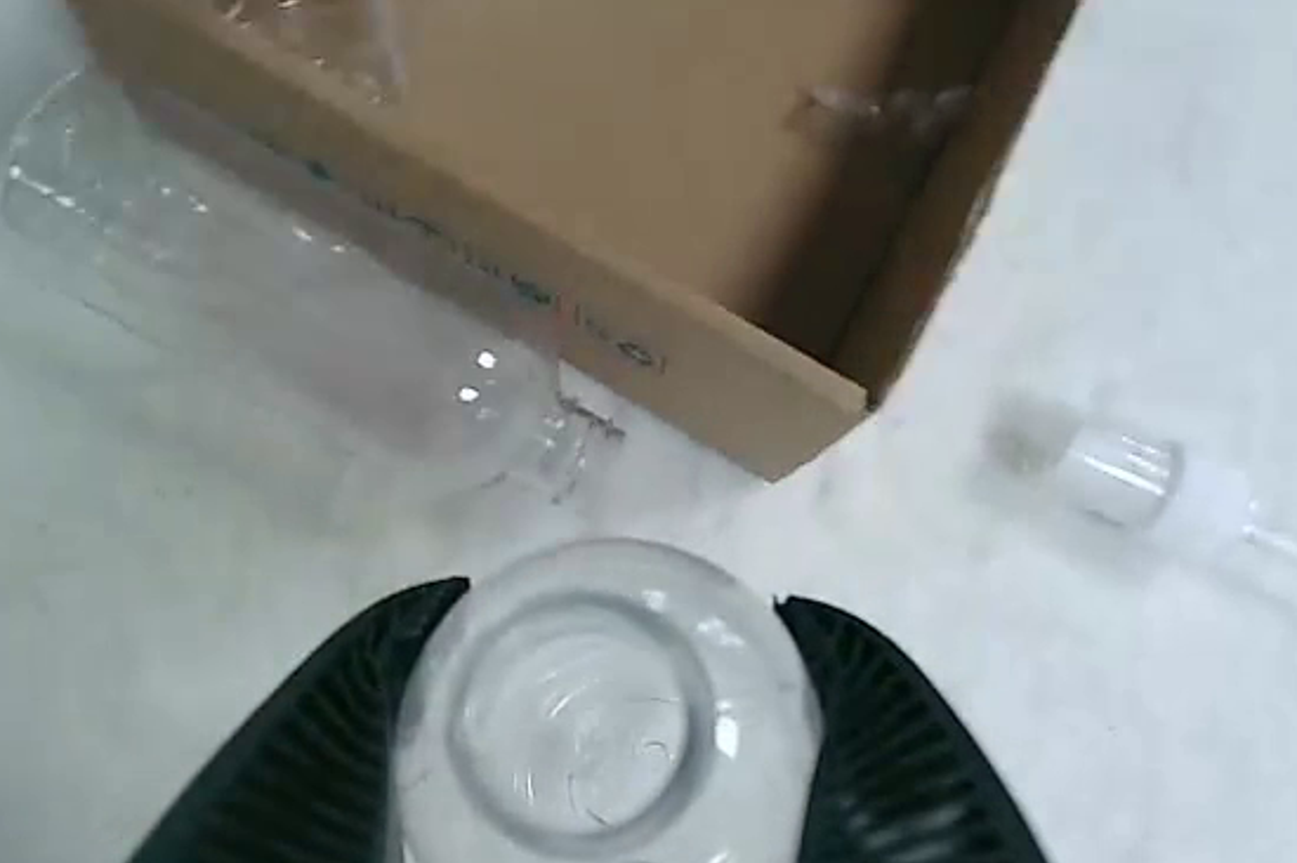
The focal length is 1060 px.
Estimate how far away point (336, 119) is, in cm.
18.3
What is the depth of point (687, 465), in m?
0.23
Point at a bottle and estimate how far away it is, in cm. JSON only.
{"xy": [270, 305], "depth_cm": 22.1}
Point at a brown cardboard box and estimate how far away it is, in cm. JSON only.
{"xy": [604, 140], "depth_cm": 24.0}
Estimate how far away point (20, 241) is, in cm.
21.7
